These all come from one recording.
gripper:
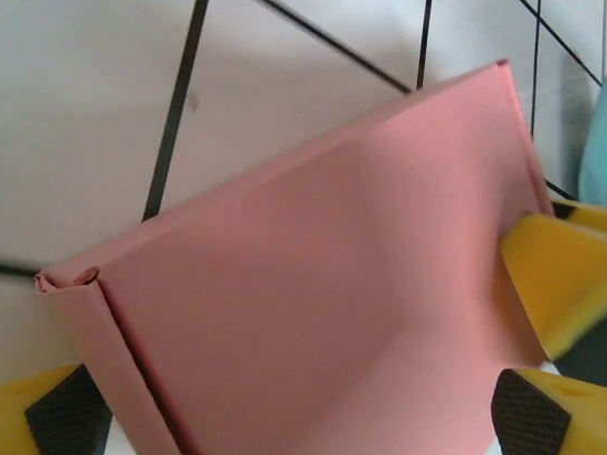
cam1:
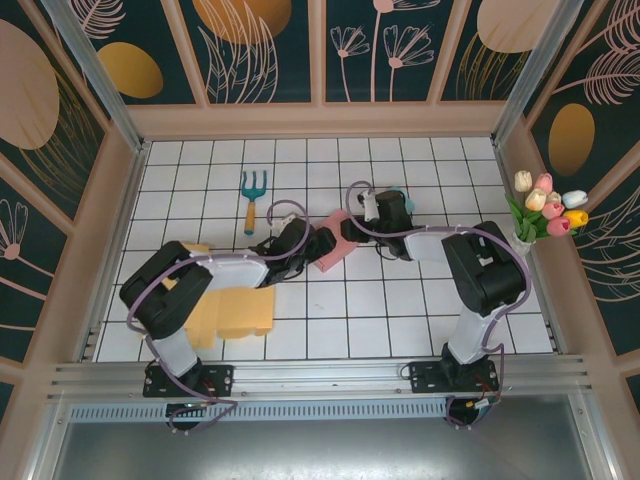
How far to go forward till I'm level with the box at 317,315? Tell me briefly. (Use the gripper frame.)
Approx. 0.012 m.
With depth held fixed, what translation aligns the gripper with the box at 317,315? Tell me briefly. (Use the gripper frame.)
Shift it 0.004 m right and 0.010 m up.
